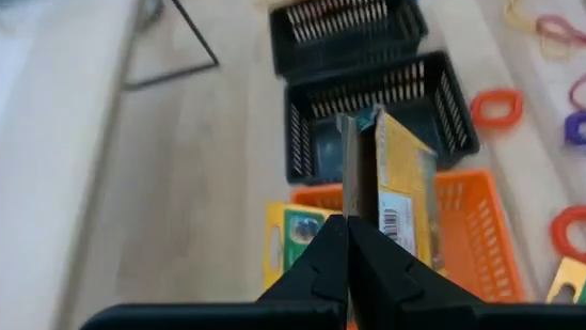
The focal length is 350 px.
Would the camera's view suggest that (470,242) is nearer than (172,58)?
Yes

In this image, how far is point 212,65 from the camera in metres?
0.472

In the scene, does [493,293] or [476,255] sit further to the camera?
[476,255]

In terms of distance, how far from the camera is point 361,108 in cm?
36.2

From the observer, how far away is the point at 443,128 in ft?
1.044

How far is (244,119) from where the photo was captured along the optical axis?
16.16 inches

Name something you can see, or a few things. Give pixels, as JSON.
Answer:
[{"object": "flat yellow-and-green crayon box", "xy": [399, 189]}]

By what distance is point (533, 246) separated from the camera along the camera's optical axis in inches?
10.23

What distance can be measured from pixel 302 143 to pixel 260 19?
24.4cm

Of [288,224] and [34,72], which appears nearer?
[288,224]

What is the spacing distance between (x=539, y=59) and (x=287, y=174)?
279 millimetres

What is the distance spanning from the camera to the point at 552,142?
0.291 metres

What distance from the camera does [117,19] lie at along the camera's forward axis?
311 mm

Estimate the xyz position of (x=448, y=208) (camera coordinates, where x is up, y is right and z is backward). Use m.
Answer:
(-0.037, 0.131, -0.284)

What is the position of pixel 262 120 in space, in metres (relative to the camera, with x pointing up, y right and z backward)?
(0.052, -0.035, -0.402)

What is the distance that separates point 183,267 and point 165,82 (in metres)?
0.265

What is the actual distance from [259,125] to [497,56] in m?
0.265

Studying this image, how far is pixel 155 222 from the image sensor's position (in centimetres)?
38.0
